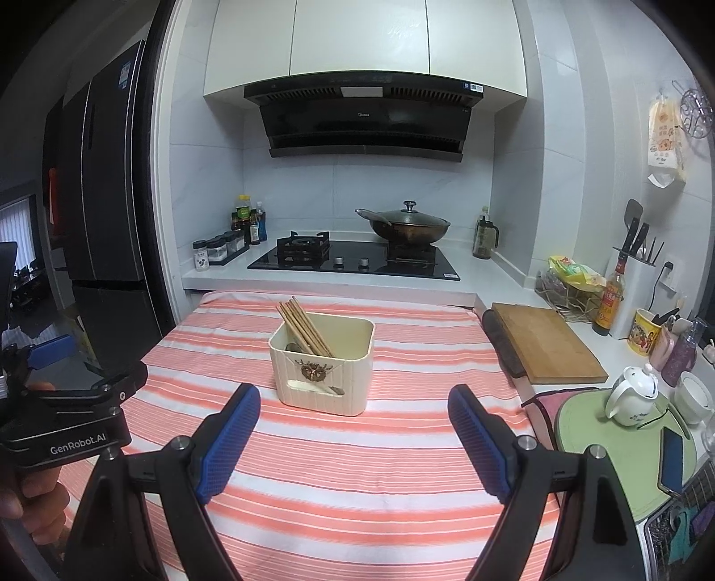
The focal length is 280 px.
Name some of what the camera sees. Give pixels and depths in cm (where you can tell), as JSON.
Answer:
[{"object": "phone", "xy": [671, 458]}, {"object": "wooden cutting board", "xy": [548, 342], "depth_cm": 50.4}, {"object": "teapot", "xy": [632, 396]}, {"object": "lidded wok", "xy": [405, 226], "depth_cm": 90.3}]

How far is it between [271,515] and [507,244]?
1.186 m

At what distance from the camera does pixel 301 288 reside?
845 mm

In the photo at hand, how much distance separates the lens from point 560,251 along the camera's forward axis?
0.769 m

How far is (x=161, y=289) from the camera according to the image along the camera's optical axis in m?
0.843

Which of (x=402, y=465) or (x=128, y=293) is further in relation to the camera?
(x=128, y=293)

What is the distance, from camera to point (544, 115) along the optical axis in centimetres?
57.2

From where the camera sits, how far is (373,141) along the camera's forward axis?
104.0 cm

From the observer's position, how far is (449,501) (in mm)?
295

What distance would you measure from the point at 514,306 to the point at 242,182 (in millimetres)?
1351

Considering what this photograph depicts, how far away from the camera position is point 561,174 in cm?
64.8

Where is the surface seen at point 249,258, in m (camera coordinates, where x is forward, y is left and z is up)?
(1.058, 0.422, 0.206)

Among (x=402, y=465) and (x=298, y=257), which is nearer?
(x=402, y=465)

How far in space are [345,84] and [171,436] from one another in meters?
1.122

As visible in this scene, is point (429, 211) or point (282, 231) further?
point (282, 231)

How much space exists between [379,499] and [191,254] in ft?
3.393

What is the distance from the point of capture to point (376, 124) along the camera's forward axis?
95.9cm

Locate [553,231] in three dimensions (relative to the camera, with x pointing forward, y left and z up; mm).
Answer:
(745, -704, 272)
